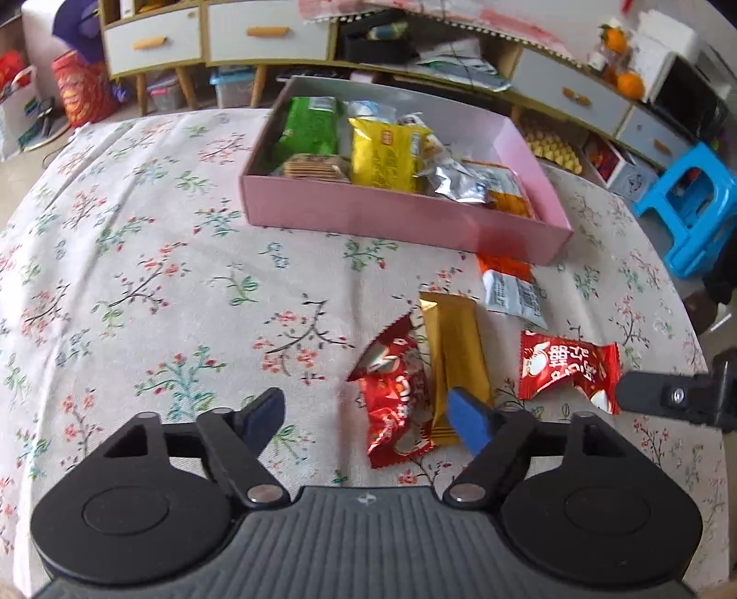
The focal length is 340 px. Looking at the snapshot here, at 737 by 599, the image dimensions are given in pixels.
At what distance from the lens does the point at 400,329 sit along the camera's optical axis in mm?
164

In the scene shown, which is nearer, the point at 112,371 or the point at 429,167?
the point at 112,371

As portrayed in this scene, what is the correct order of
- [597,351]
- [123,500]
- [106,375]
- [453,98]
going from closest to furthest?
[123,500] < [106,375] < [597,351] < [453,98]

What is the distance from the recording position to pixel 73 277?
18.0cm

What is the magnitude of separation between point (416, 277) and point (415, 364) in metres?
0.082

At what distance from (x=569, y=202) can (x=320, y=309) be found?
304mm

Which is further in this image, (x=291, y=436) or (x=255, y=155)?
(x=255, y=155)

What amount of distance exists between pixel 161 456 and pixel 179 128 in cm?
34.2

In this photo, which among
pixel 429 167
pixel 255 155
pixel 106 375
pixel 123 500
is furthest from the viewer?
pixel 429 167

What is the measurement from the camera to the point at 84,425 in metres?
0.136

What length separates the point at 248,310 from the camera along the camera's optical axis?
19.0 centimetres

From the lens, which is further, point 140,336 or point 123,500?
point 140,336

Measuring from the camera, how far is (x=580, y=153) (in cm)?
109.4

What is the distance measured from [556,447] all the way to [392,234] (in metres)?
0.181

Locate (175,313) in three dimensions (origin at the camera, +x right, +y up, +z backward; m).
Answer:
(-0.112, 0.000, -0.181)

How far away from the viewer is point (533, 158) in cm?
27.1

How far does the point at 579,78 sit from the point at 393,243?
1.011m

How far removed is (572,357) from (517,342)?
4.2 centimetres

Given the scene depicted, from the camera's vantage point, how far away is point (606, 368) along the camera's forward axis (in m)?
0.175

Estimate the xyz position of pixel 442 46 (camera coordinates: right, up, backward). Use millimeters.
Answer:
(217, 747, -731)

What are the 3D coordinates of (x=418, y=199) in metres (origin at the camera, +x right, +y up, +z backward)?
(0.033, 0.070, -0.203)

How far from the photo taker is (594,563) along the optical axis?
0.113 ft

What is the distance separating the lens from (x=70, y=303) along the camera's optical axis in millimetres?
169
